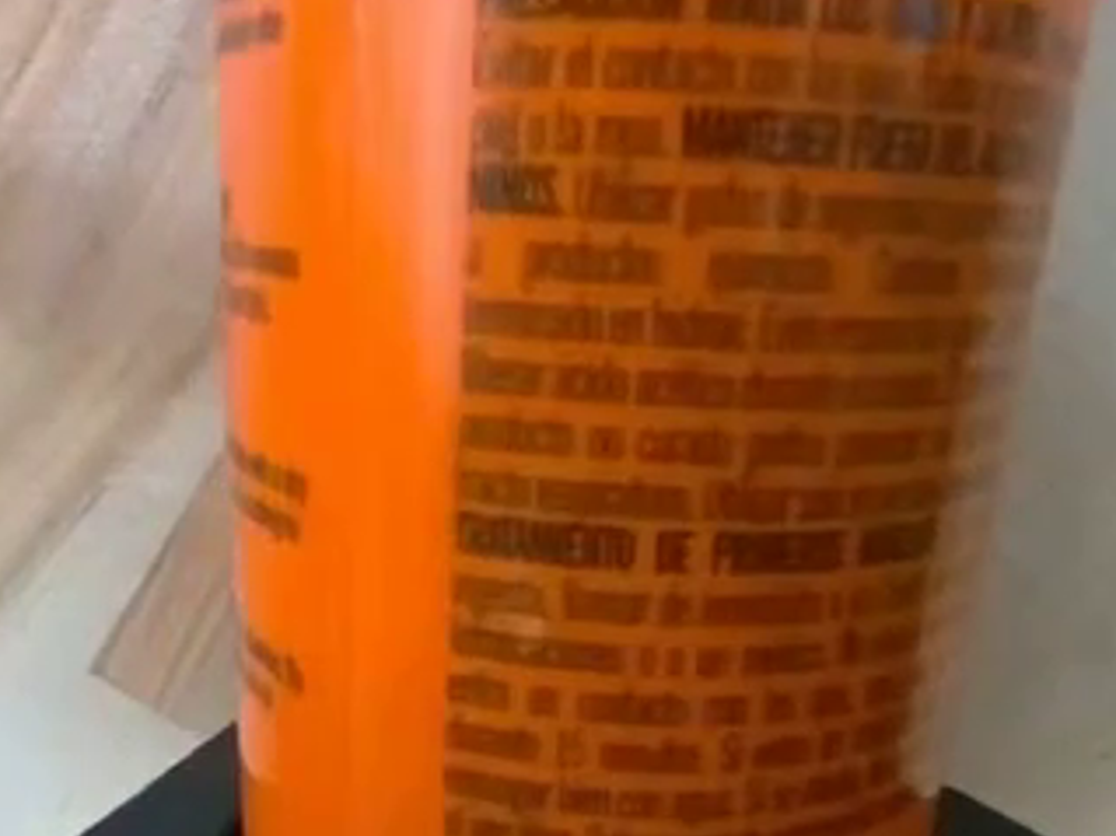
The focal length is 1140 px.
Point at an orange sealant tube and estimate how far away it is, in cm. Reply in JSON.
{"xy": [617, 543], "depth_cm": 5.7}
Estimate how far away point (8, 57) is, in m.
0.08
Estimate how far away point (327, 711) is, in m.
0.06
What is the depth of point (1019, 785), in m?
0.10
